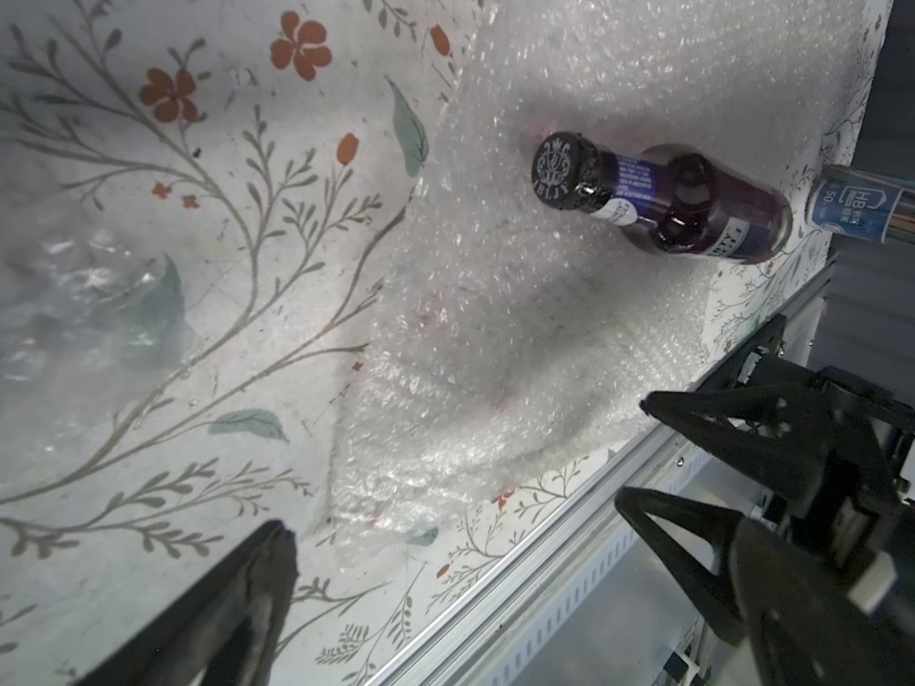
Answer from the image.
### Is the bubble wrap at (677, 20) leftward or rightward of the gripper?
Right.

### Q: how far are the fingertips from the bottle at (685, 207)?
15.9 centimetres.

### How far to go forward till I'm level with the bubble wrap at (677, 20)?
21.6 centimetres.

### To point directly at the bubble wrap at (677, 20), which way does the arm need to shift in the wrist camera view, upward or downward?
Up.

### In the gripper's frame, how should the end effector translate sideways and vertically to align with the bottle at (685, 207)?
8.0 centimetres right, 2.6 centimetres up.

